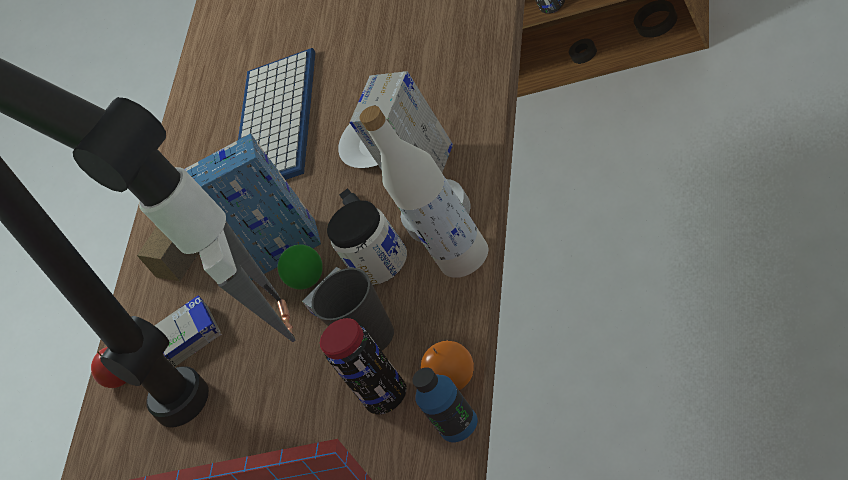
The spot at 207,317 lies at roughly 2.5 m from the camera.
Of the keyboard at 280,110 and the cup at 353,304, the one in front from the camera's view is the cup.
From the lens, the box at 188,330 is about 2.5 m away.
In the real scene, the cup at 353,304 and the box at 188,330 are separated by 0.3 m, point to point.
The camera is separated from the bottle at 444,405 by 2.1 m.
The estimated depth of the spot at 25,190 from the camera is 2.1 m.
The camera is separated from the spot at 264,208 by 2.4 m.
